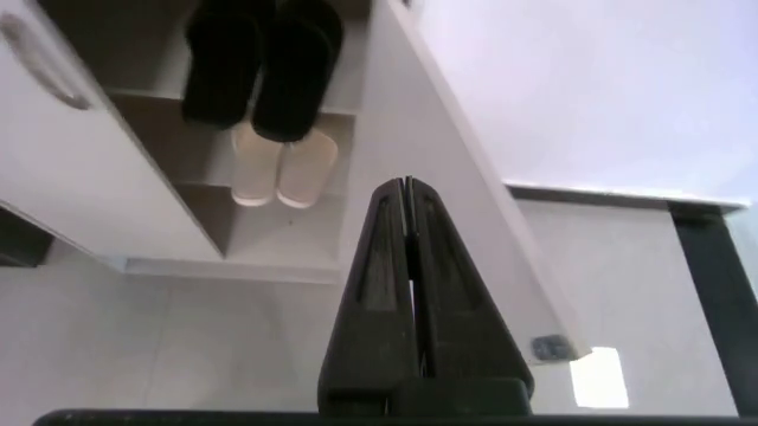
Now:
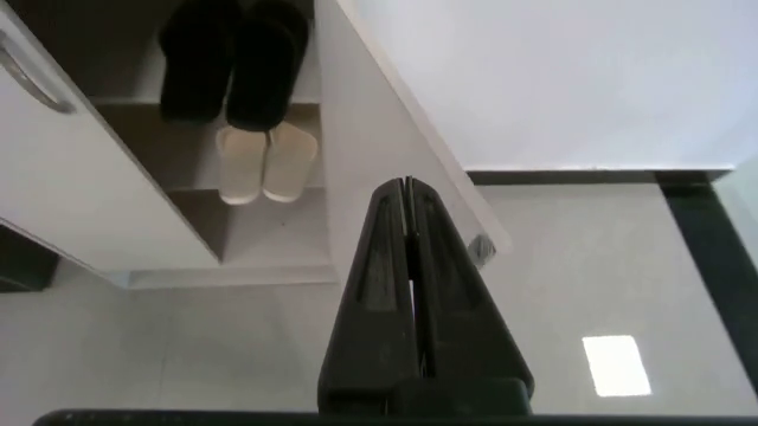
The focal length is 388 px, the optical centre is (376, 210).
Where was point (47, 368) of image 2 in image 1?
[36, 349]
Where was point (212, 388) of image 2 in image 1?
[205, 384]
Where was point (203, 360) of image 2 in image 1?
[197, 354]
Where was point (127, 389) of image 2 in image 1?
[117, 378]
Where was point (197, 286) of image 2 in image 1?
[196, 277]
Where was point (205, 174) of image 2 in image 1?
[217, 170]
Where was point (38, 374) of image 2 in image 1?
[26, 355]
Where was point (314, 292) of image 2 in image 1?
[315, 294]
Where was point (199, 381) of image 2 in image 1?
[192, 376]
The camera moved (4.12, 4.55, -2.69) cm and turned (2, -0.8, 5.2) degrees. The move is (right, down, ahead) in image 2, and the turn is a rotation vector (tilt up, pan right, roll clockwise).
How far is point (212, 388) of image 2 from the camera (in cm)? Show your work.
Match in image 1: (205, 384)
Lens distortion: small
With the camera's turn undone = (205, 384) rotated by (-2, 0.8, -5.2) degrees = (226, 414)
Parallax in y = 414 - 388 = 26 px
Pixels from centre = 414 - 210 = 204 px
Depth = (focal length · move down - pixels from centre · move ahead) / parallax = (388 · 4.55 - 204 · (-2.69)) / 26 = (1765.4 - (-548.76)) / 26 = 2314.16 / 26 = 89.0 cm
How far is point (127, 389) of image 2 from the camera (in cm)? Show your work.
Match in image 1: (117, 378)
Lens distortion: small
With the camera's turn undone = (117, 378) rotated by (-2, 0.8, -5.2) degrees = (137, 416)
Parallax in y = 416 - 389 = 27 px
Pixels from centre = 416 - 210 = 206 px
Depth = (focal length · move down - pixels from centre · move ahead) / parallax = (388 · 4.55 - 206 · (-2.69)) / 27 = (1765.4 - (-554.14)) / 27 = 2319.54 / 27 = 85.9 cm
